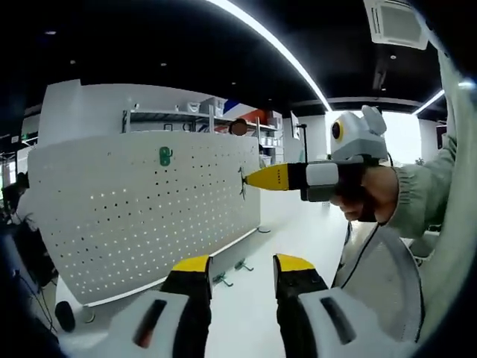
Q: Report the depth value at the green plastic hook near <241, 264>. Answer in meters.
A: It's about 0.404 m away.
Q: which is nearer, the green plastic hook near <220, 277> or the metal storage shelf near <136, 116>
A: The green plastic hook is nearer the lens.
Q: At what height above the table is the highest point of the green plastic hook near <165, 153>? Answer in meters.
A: It reaches 0.328 m.
